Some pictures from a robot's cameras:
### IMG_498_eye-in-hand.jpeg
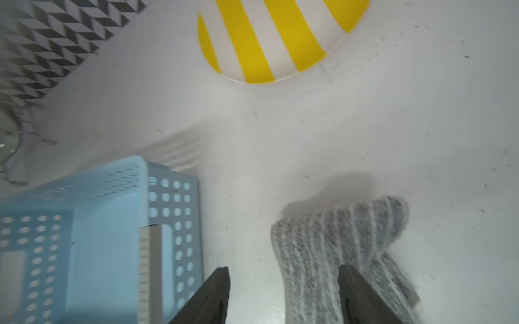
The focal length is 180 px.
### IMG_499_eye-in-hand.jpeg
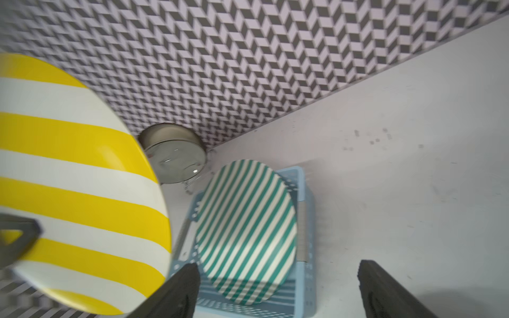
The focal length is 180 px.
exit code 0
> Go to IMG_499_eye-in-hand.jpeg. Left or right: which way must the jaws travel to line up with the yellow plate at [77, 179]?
left
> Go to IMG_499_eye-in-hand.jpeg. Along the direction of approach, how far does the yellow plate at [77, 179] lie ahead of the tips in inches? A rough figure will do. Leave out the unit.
3
